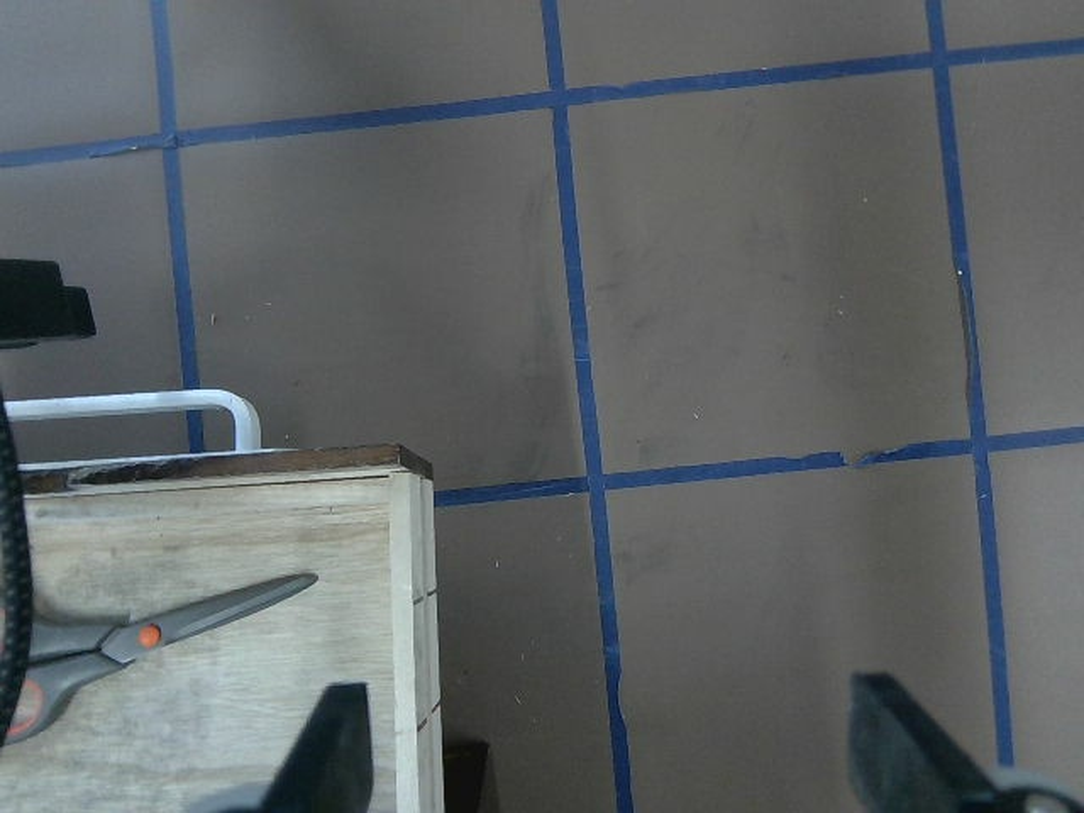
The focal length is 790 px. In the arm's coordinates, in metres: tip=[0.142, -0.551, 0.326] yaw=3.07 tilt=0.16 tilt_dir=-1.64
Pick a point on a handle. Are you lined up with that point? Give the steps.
Handle: pixel (187, 398)
Going straight down, the gripper lands at: (571, 531)
Gap right in the image ≈ -0.177 m
Gap up in the image ≈ 0.078 m
Image right, in the arm's axes = (cos(yaw), sin(yaw)) = (cos(3.07), sin(3.07)) = (-0.997, 0.072)
Image up, in the arm's axes = (-sin(yaw), cos(yaw)) = (-0.072, -0.997)
Move = gap right * image right + gap up * image up = -0.177 * (-0.997, 0.072) + 0.078 * (-0.072, -0.997) = (0.171, -0.091) m
Target = tip + move = (0.142, -0.551) + (0.171, -0.091) = (0.313, -0.642) m
Distance to move = sqrt(0.171^2 + (-0.091)^2) = 0.194 m
Lined up (within 0.02 m)? 0.194 >= 0.02, so no
